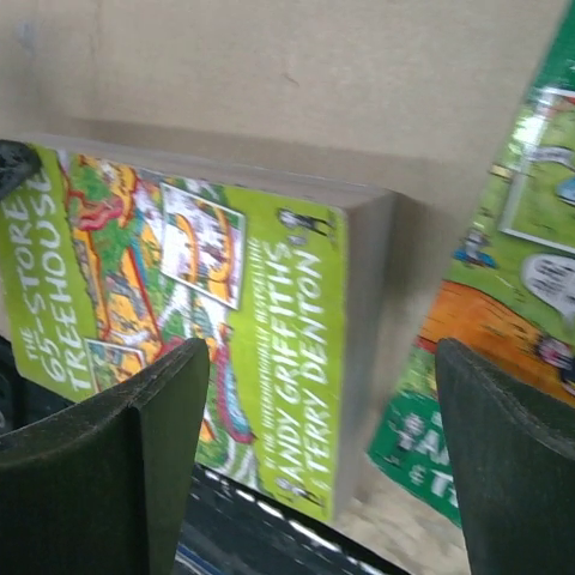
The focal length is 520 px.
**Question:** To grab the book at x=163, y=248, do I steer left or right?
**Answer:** Left

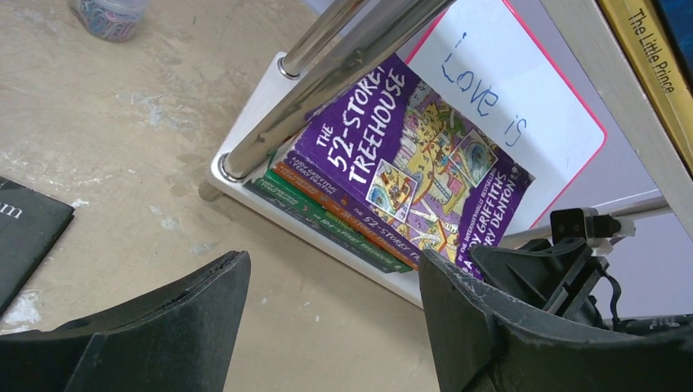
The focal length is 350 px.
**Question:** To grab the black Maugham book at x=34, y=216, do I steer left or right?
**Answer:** Left

